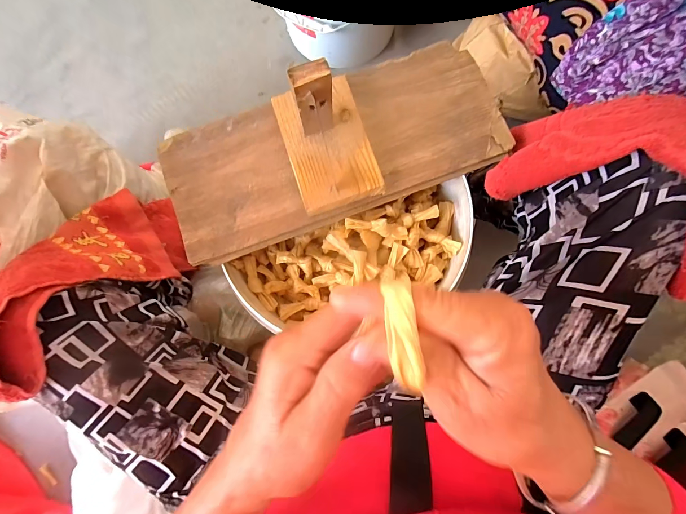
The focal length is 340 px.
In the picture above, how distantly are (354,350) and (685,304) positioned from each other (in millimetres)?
847

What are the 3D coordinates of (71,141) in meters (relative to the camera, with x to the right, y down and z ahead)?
(-0.359, -0.153, 0.446)

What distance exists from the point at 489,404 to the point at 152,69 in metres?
0.999

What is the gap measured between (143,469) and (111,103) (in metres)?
0.821

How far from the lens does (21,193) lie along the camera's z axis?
0.406 metres

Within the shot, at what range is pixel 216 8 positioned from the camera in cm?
83.7

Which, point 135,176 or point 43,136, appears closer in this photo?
point 43,136

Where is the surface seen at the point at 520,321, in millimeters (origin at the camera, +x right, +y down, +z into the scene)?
(78, 28, 148)

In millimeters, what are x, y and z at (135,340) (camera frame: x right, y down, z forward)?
(-223, 89, 361)

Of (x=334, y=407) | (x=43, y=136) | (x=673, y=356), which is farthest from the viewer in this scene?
(x=673, y=356)

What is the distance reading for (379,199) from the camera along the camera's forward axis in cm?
38.2

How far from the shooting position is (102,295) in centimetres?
35.1

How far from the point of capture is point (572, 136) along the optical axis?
0.966 feet

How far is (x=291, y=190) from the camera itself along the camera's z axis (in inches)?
15.17

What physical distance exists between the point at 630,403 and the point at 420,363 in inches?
23.90

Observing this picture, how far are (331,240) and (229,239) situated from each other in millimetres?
119

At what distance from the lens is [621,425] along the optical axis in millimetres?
526

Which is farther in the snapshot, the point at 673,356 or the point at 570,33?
the point at 673,356

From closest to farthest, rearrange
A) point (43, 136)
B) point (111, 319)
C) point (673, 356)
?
point (111, 319) < point (43, 136) < point (673, 356)

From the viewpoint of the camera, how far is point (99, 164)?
0.477 metres

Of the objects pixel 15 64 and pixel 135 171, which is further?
pixel 15 64

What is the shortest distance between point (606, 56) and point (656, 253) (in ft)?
0.762

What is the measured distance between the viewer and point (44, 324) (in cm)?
31.1
